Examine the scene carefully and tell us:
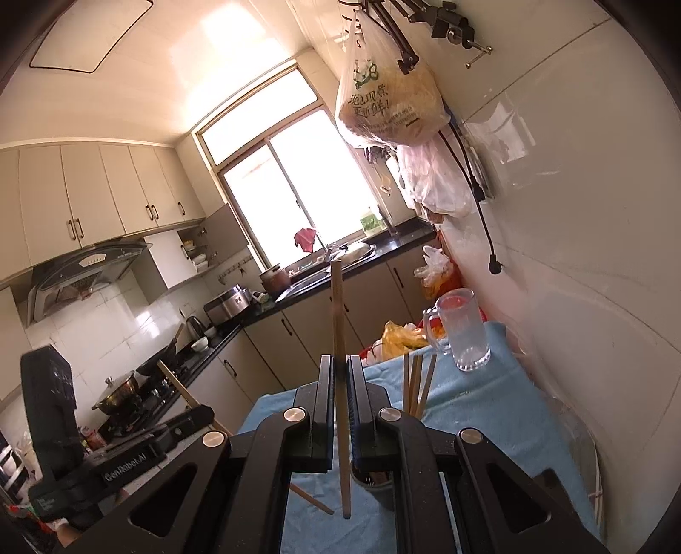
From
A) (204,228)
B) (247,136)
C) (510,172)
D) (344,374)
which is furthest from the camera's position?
(204,228)

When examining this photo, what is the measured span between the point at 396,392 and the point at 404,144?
0.54 meters

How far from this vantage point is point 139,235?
1360 mm

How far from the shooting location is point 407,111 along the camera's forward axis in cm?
40.2

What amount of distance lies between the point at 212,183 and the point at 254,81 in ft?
3.41

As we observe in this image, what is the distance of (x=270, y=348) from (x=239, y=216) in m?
1.21

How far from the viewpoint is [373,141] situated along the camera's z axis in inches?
21.06

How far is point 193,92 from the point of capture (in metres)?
1.37

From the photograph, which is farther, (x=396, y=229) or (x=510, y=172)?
(x=396, y=229)

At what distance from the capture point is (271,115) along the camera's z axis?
72.11 inches

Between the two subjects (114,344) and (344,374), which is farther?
(114,344)

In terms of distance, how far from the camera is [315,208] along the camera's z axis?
205.6 centimetres

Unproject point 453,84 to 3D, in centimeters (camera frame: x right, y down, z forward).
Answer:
(22.0, -39.2, 33.2)

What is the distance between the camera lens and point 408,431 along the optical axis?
0.07 metres

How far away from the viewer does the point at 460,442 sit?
0.06 meters

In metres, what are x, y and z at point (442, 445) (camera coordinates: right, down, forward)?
(0.032, 0.046, 0.065)

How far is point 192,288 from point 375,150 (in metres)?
1.90

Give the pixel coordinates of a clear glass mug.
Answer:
(462, 333)

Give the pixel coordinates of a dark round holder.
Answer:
(379, 482)
